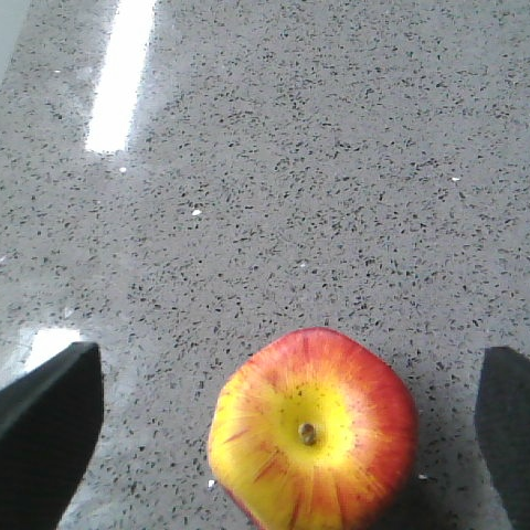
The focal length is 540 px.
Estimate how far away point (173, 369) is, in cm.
23.7
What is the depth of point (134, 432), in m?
0.23
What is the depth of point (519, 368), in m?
0.10
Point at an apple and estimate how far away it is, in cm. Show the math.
Location: (311, 442)
Edges: (242, 365), (385, 508)
Apparent size = sqrt((385 - 242)^2 + (508 - 365)^2) = 202 px
True size: about 6.0 cm
Distance = focal length * true size / apparent size = 540 * 6.0 / 202 = 16.0 cm
